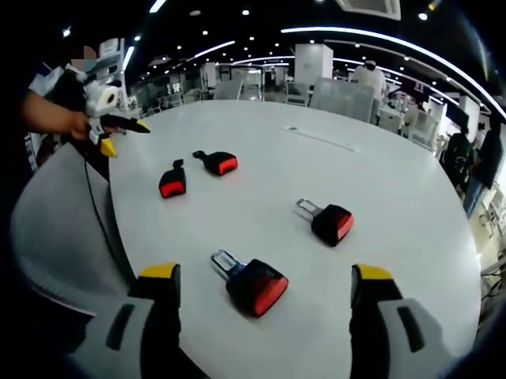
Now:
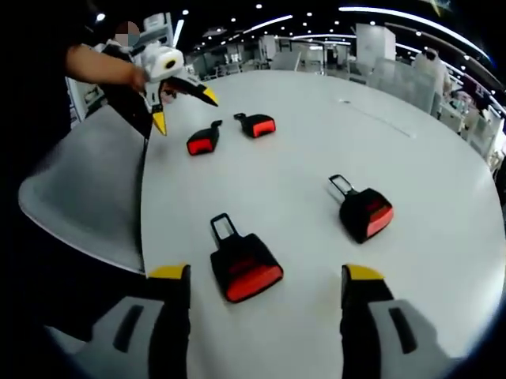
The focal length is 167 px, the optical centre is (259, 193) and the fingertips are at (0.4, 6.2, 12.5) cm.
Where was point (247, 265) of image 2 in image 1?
[263, 281]
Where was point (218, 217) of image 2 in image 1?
[216, 253]
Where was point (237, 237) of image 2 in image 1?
[241, 265]
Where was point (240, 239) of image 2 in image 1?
[245, 266]
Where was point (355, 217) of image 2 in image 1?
[325, 228]
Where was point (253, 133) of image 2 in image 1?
[219, 171]
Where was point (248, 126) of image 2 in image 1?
[212, 165]
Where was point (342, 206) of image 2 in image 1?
[312, 223]
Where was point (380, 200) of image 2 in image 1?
[341, 212]
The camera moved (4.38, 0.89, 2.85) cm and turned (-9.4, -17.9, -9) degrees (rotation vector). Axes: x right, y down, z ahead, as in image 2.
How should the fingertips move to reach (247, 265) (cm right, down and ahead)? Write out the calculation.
Match in image 1: (263, 281)
Lens distortion: small
Without the rotation = (263, 281) rotated by (9.4, 17.9, 9) degrees = (303, 255)
Parallax in x = 303 − 247 = 56 px
Pixels from centre = 303 − 259 = 44 px
Depth = (focal length × move right − pixels from centre × move ahead) / parallax = (167 × 4.38 − 44 × 2.85) / 56 = (731.46 − 125.4) / 56 = 606.06 / 56 = 10.8 cm
Right of the camera ≈ -0.8 cm
Down from the camera ≈ 5.0 cm
Offset = (right, down, depth) − fingertips = (-0.8, 5.0, 10.8) − (0.4, 6.2, 12.5) = (-1.2, -1.2, -1.7) cm
Between the fingers? maybe
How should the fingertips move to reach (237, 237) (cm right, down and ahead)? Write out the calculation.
Match in image 1: (241, 265)
Lens distortion: small
Without the rotation = (241, 265) rotated by (9.4, 17.9, 9) degrees = (285, 235)
Parallax in x = 285 − 237 = 48 px
Pixels from centre = 285 − 259 = 26 px
Depth = (focal length × move right − pixels from centre × move ahead) / parallax = (167 × 4.38 − 26 × 2.85) / 48 = (731.46 − 74.1) / 48 = 657.36 / 48 = 13.7 cm
Right of the camera = (x − centre x) × depth / focal length = (237 − 259) × 13.7 / 167 = -1.8 cm
Down from the camera = (y − centre y) × depth / focal length = (237 − 193) × 13.7 / 167 = 3.6 cm
Offset = (right, down, depth) − fingertips = (-1.8, 3.6, 13.7) − (0.4, 6.2, 12.5) = (-2.2, -2.6, 1.2) cm
Between the fingers? no
